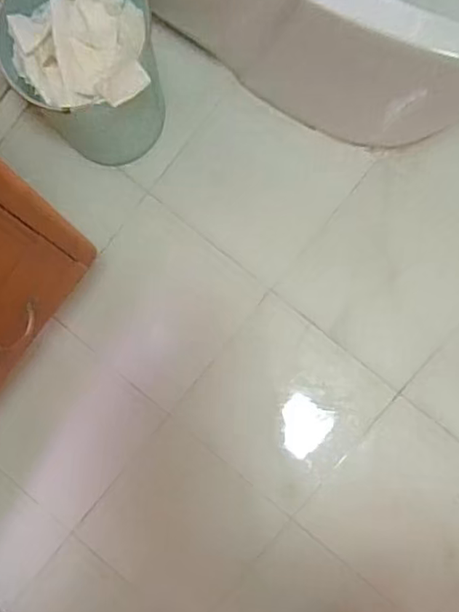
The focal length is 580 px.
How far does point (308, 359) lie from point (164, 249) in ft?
1.14

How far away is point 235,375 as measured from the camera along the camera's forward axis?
42.81 inches

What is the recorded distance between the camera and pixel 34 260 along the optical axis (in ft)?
2.19

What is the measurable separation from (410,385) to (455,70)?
1.781 feet

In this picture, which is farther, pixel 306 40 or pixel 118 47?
pixel 306 40

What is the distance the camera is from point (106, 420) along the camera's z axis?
3.600 feet

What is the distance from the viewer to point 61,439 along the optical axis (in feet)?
3.56

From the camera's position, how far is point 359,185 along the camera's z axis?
112.6 centimetres

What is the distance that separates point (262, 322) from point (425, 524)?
46.9 cm

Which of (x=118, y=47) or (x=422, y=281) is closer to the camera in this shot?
(x=118, y=47)

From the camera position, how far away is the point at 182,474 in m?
1.08

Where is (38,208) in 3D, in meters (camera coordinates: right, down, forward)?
(-0.206, -0.101, 0.627)

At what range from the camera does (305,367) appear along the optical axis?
3.473ft

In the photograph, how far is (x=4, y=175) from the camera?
0.55 metres

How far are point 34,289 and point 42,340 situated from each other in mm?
425

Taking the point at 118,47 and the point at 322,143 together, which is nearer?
the point at 118,47

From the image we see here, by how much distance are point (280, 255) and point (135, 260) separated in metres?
0.28

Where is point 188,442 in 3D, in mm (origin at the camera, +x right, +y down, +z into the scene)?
(-78, 264, 1084)

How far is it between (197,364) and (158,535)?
0.34 meters

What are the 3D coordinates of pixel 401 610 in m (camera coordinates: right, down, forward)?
(0.314, 0.553, 0.999)

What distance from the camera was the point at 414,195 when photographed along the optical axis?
1104mm

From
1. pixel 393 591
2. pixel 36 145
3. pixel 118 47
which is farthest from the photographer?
pixel 36 145

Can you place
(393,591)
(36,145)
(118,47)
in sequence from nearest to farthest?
(118,47), (393,591), (36,145)
